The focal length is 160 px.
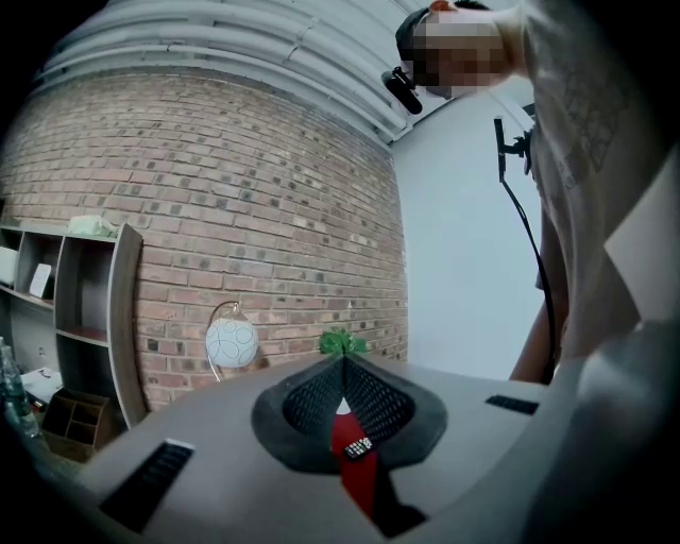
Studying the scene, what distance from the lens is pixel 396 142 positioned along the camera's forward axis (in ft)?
4.351

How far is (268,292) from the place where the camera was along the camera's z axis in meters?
0.580

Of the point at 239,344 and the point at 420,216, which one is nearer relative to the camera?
the point at 239,344

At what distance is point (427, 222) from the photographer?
105.5 cm

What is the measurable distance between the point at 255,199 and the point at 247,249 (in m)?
0.222

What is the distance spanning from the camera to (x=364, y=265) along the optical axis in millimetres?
892

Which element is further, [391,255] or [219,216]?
[391,255]

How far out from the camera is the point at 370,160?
3.618ft

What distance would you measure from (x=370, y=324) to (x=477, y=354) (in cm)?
67.1

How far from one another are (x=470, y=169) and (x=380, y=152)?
30.53 inches

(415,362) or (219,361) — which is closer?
(219,361)

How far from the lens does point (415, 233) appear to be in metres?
1.121

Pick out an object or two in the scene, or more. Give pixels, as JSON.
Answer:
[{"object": "black remote", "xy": [358, 447]}]

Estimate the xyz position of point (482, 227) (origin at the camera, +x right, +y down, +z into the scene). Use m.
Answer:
(0.871, -0.270, 0.761)

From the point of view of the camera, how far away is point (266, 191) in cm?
61.9

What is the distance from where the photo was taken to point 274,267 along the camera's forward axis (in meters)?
0.608

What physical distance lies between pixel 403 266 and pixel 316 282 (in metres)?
0.710

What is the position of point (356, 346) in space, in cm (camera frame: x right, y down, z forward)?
(6.7, 29.7, 59.9)
